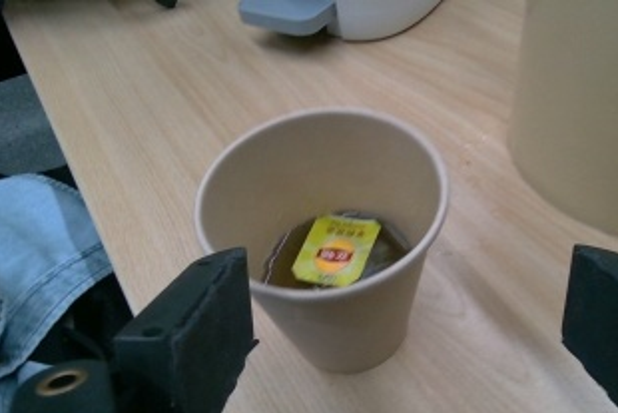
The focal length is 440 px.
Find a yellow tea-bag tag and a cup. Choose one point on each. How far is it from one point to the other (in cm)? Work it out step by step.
Yellow tea-bag tag: pixel (333, 254), depth ≈ 16.8 cm
Cup: pixel (327, 160), depth ≈ 15.9 cm
Gap across the image ≈ 3.5 cm
Depth gap = 16.8 - 15.9 = 0.9 cm
Distance = sqrt(gap across the image^2 + depth gap^2) = sqrt(3.5^2 + 0.9^2) = 3.6 cm
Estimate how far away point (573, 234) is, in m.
0.212
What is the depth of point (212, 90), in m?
0.301
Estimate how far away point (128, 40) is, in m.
0.350
